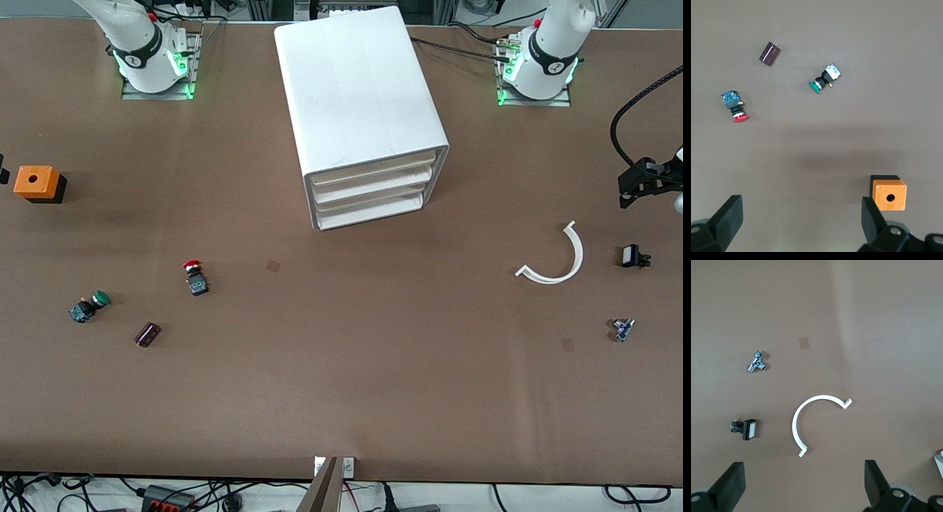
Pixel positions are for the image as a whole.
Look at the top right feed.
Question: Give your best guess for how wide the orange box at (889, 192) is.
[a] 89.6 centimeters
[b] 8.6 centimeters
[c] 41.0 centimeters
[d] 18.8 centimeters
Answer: b

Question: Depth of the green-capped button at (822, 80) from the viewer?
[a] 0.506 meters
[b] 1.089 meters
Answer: a

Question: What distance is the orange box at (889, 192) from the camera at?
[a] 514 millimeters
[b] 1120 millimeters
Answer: a

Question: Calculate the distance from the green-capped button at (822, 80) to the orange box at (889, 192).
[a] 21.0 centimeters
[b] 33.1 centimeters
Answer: b

